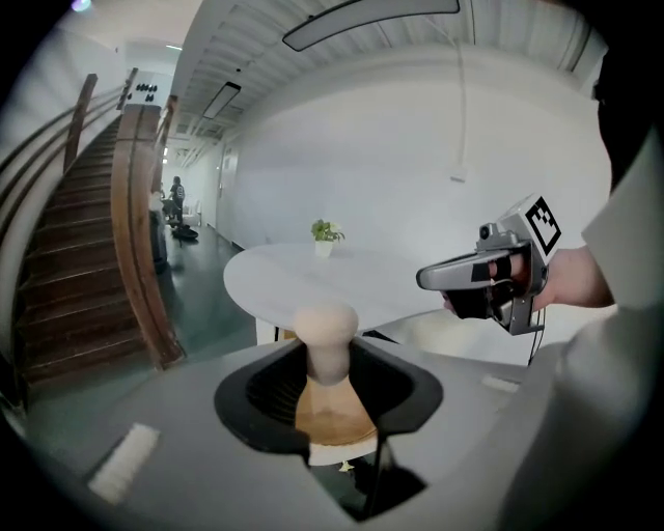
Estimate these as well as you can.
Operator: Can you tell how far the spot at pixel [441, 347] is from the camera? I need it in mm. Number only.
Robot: 725
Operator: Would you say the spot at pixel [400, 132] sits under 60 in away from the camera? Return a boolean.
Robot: true
